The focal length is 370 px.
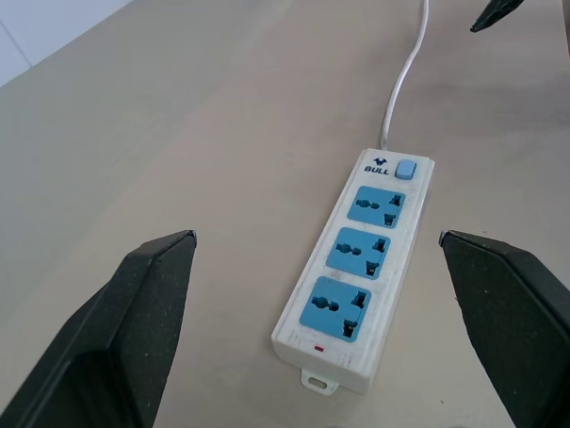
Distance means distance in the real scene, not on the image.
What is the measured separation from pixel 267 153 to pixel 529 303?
12.77 inches

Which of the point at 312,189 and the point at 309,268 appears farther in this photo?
the point at 312,189

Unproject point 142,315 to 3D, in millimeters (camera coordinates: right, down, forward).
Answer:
(-26, 19, 67)

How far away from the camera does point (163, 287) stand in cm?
7.8

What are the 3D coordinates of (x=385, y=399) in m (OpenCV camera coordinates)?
(0.058, 0.107, 0.213)

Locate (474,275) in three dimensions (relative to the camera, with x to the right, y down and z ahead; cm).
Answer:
(4.4, 1.4, 8.7)

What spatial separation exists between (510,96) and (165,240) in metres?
0.409

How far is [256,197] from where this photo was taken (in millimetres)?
335

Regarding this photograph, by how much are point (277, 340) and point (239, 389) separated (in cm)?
4.5

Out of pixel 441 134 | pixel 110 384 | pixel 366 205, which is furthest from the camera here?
pixel 441 134

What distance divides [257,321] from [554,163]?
27.9cm

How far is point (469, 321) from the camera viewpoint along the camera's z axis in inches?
3.50

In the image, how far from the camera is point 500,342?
0.075 m

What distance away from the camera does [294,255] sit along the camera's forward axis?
0.942 ft

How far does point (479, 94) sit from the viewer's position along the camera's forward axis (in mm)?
387

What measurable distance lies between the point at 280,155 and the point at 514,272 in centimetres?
31.0

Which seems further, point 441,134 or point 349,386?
point 441,134

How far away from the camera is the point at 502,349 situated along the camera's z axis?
75 mm

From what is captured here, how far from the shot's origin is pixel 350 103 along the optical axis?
0.411 m

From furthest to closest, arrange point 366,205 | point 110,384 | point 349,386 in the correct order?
point 366,205, point 349,386, point 110,384

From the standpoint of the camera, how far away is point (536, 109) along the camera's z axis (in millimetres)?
361

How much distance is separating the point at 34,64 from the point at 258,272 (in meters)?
0.562
